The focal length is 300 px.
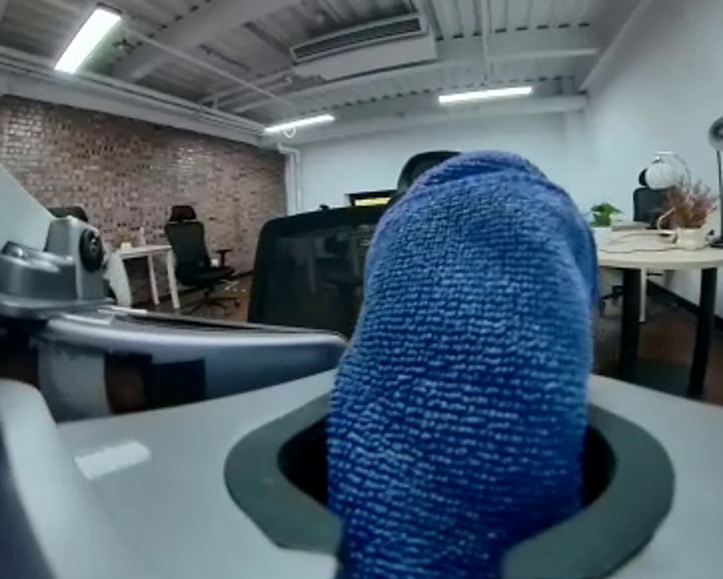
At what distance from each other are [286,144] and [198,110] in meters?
2.019

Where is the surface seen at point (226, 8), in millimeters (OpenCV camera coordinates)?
(-1343, -2233, 1895)

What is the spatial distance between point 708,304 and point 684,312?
1.265 m

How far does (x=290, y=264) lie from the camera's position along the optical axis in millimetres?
626

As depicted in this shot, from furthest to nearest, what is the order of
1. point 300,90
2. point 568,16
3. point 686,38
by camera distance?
point 300,90
point 568,16
point 686,38

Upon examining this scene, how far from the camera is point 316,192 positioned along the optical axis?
578.3cm

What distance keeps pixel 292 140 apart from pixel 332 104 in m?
1.047

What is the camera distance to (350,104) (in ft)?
15.374

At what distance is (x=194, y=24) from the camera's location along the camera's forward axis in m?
2.086

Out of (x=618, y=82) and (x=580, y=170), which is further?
(x=580, y=170)

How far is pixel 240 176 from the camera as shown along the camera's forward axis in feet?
16.891

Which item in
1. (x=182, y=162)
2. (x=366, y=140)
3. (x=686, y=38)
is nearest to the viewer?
(x=686, y=38)

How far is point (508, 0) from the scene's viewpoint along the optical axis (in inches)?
70.34

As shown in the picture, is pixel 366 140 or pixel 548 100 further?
pixel 366 140

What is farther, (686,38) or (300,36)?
(300,36)

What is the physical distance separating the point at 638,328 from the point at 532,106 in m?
3.926

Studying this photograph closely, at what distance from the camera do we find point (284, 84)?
3.389 metres

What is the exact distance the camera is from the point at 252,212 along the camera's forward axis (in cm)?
550.1

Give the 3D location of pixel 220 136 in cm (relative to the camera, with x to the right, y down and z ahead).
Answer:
(-245.8, -236.2, 460.1)

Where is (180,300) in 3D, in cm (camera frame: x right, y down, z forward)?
(-239.4, 22.4, 401.3)

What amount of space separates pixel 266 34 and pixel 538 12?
299.2 cm

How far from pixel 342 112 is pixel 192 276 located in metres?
3.586

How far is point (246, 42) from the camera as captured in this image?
107.45 inches
